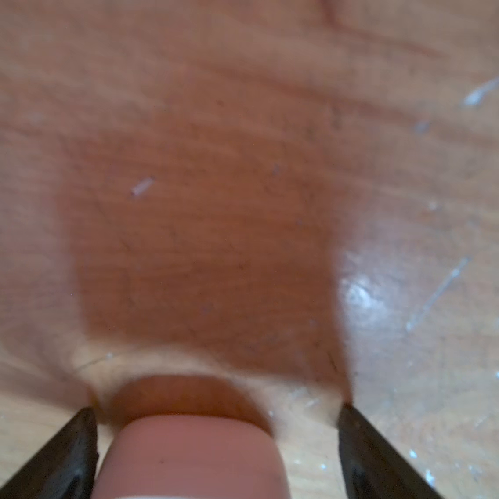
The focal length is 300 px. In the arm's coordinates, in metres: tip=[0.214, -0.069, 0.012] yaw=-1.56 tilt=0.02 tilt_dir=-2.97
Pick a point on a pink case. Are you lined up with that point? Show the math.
Pink case: pixel (190, 456)
Going straight down, the gripper lands at: (216, 422)
Offset right in the image ≈ -0.007 m
Offset up in the image ≈ 0.007 m (measured parallel to the ground, though from here the point appears below the landing spot)
Image right, in the arm's axes = (cos(yaw), sin(yaw)) = (cos(-1.56), sin(-1.56)) = (0.011, -1.000)
Image up, in the arm's axes = (-sin(yaw), cos(yaw)) = (1.000, 0.011)
Move = offset right * image right + offset up * image up = -0.007 * (0.011, -1.000) + 0.007 * (1.000, 0.011) = (0.007, 0.007) m
Goal = tip + move = (0.214, -0.069) + (0.007, 0.007) = (0.221, -0.062) m
Distance to move = sqrt(0.007^2 + 0.007^2) = 0.010 m
Lined up (within 0.02 m)? 0.010 < 0.02, so yes
